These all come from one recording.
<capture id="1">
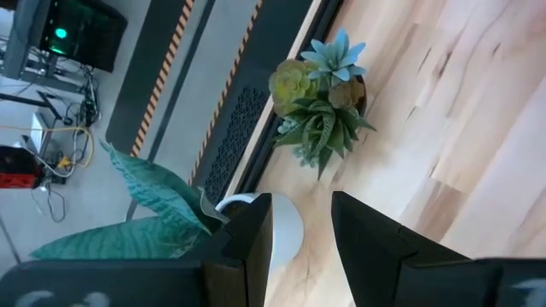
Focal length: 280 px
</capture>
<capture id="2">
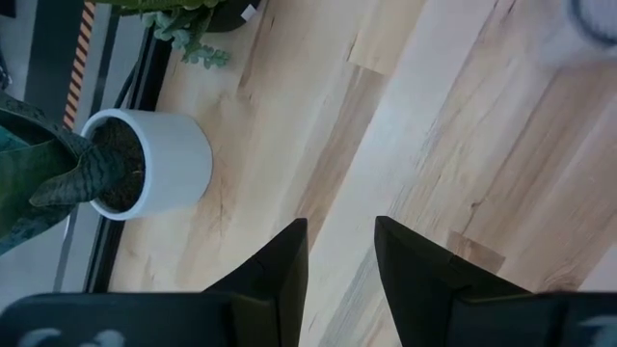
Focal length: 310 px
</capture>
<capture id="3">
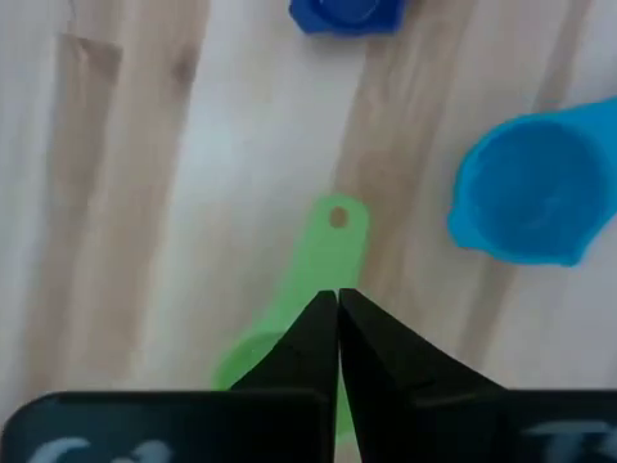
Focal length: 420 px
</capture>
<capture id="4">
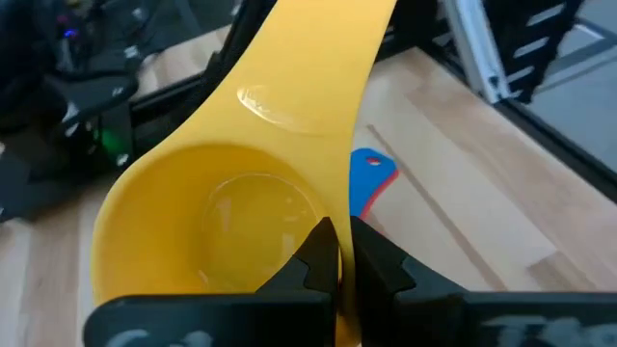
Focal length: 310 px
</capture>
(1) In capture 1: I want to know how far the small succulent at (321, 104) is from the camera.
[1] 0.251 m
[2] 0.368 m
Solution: [1]
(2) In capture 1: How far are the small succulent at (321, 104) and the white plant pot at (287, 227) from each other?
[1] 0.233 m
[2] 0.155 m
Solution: [2]
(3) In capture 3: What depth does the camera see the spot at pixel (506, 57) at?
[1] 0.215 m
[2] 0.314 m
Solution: [1]
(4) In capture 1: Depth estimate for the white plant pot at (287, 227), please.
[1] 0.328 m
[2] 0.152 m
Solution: [1]
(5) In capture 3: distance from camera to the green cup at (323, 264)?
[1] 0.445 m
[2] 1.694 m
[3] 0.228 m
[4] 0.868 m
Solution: [3]
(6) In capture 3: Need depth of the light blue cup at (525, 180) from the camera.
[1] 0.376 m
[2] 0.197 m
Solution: [2]
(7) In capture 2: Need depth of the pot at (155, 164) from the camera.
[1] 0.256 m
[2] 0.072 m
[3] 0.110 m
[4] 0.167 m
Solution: [1]
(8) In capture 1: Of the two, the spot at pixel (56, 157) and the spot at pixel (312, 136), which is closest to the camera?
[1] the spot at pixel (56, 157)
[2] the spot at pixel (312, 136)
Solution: [2]
